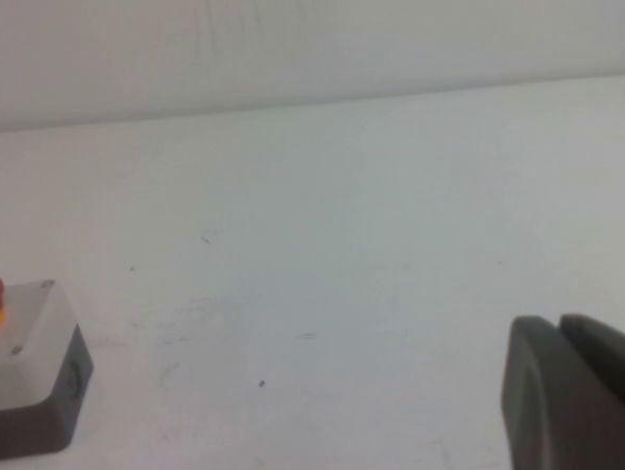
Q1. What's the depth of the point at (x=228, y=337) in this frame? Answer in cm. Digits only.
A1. 39.5

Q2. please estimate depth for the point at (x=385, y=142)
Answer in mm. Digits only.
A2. 631

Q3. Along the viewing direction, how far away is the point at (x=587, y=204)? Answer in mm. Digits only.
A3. 477

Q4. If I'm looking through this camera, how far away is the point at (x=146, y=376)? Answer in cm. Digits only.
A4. 37.3

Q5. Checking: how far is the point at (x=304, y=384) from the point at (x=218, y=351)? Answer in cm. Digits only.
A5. 6.4

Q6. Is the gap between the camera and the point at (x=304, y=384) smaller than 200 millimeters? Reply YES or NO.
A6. NO.

